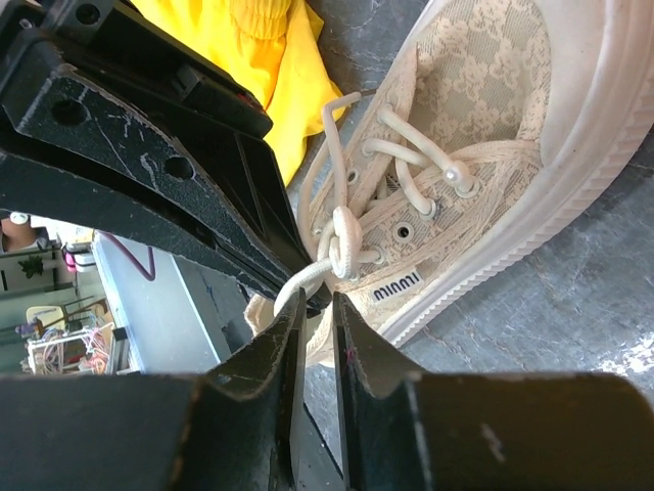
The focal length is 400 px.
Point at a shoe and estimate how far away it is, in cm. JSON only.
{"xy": [512, 106], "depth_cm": 15.0}
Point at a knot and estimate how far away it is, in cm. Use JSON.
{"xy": [345, 244], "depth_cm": 12.7}
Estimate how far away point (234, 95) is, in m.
0.16
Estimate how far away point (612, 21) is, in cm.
11.4
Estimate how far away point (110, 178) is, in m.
0.13
